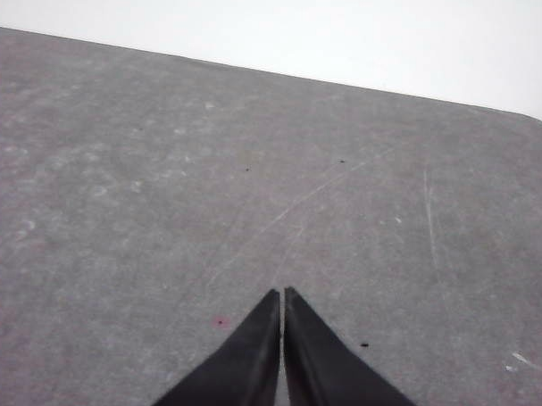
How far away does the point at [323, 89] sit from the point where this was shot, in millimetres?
It's about 658mm away.
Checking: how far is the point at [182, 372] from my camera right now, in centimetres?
Approximately 21.8cm.
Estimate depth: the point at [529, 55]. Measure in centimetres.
Its depth is about 64.7cm.
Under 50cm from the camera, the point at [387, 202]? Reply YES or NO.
YES
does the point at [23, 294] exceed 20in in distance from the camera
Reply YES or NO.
NO
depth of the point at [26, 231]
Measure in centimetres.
Approximately 29.1cm.
